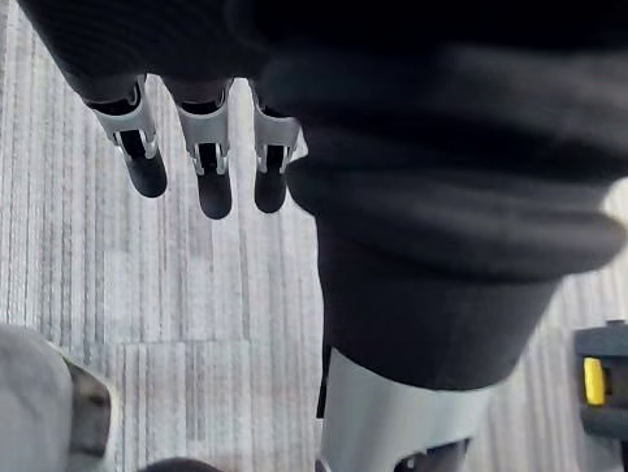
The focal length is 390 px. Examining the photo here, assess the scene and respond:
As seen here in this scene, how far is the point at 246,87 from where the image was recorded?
1.755 feet

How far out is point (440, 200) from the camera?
0.057 meters

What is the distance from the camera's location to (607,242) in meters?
0.064

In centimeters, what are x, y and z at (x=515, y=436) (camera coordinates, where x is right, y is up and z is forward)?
(38.5, -38.5, 75.5)

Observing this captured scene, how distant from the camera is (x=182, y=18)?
0.069 metres

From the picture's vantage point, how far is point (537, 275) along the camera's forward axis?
0.063 m

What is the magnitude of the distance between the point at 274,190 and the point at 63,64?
0.093 m

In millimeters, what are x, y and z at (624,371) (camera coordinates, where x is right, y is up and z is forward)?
(690, -303, 901)

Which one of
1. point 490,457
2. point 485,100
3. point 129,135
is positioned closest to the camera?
point 485,100

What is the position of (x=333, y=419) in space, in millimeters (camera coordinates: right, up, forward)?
(4, -36, 76)

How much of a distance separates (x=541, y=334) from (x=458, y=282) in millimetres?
931

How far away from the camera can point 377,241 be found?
61 mm

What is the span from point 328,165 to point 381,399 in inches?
1.65

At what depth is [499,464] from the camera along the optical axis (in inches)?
28.42

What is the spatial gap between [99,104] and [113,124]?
0.017 metres

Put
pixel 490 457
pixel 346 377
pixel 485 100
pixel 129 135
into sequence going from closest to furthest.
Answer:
pixel 485 100
pixel 346 377
pixel 129 135
pixel 490 457

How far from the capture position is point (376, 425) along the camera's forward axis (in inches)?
2.79

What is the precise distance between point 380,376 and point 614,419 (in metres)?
1.113

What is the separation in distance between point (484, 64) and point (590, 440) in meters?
1.152

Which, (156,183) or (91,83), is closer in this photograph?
(91,83)

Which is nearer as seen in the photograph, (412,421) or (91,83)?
(412,421)

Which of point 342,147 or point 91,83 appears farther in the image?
point 91,83

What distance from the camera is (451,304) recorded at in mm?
64
